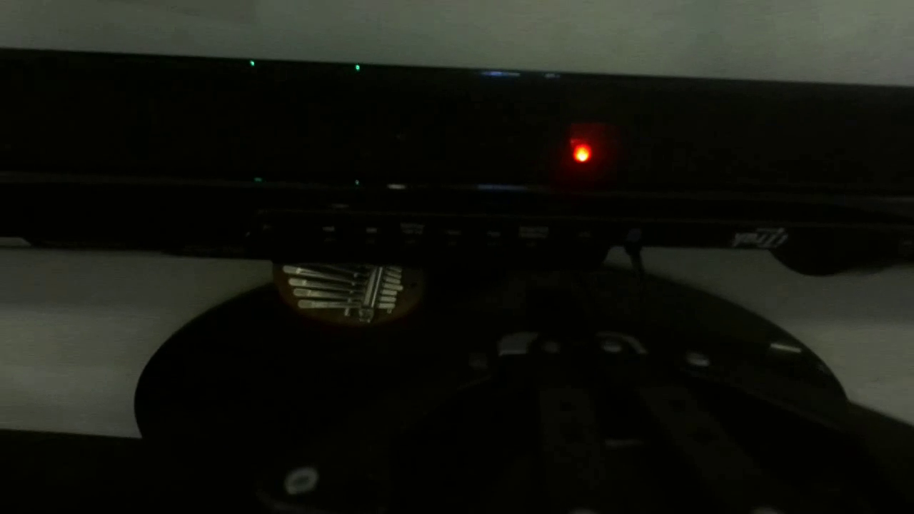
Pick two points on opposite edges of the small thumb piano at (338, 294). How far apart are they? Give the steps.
Real size ≈ 6.5 cm
Edges: (280, 293), (421, 296)
Size in the image = √((421 - 280)² + (296 - 293)²) = 141 px
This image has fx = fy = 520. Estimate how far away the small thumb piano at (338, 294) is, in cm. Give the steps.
Distance from the camera = focal length × real size / size in the image = 520 × 6.5 / 141 = 24.0 cm
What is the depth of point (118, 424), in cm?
29.6
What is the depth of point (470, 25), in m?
0.21
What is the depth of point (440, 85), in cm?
17.5
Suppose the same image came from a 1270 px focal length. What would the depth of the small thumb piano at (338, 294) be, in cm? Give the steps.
Distance from the camera = focal length × real size / size in the image = 1270 × 6.5 / 141 = 58.5 cm
